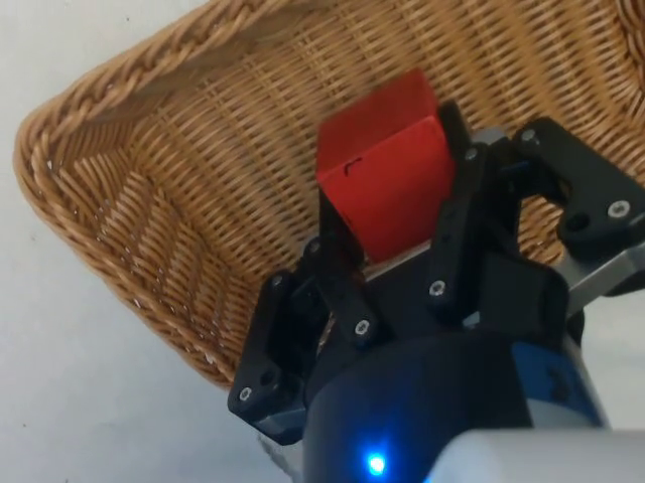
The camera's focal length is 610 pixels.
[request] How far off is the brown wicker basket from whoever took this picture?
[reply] 31.5 cm
